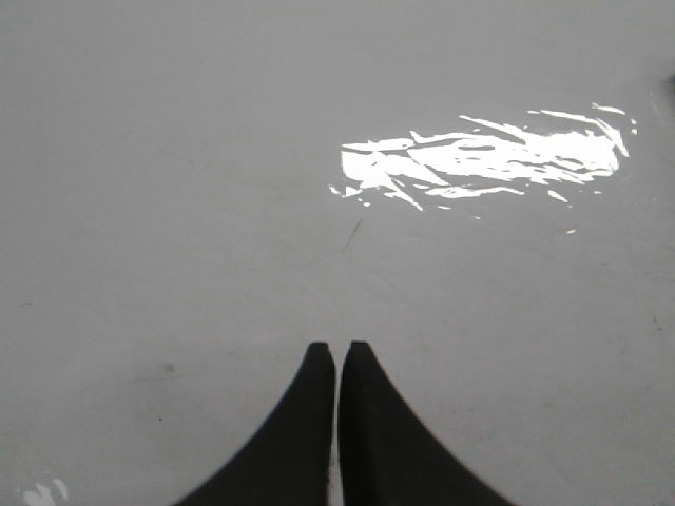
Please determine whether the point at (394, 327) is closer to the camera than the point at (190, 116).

Yep.

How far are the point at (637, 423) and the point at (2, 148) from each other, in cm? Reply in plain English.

The direct distance between the point at (637, 423) and the point at (2, 148) works out to 28.0 centimeters.

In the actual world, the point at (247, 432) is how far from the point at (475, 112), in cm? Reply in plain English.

From the point at (247, 432) to the point at (475, 112) it is 16.8 centimeters.

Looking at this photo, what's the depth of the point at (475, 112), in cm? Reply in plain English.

Along the camera's viewing axis, the point at (475, 112) is 24.1 centimeters out.

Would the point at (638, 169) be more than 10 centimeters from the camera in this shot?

Yep.

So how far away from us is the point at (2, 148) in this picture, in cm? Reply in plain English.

The range from the camera to the point at (2, 148) is 23.1 centimeters.

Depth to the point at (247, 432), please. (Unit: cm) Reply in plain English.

The estimated depth of the point at (247, 432) from the camera is 18.8 centimeters.

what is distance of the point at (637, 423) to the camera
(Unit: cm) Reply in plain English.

From where the picture was taken, the point at (637, 423) is about 19.1 centimeters away.

